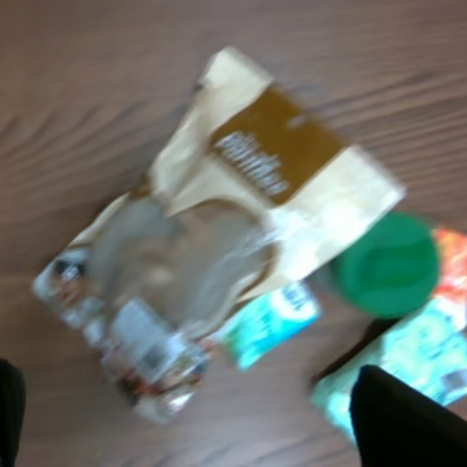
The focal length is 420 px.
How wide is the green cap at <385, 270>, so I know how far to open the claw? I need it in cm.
Around 6.1 centimetres.

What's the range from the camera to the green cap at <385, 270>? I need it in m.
Around 0.255 metres.

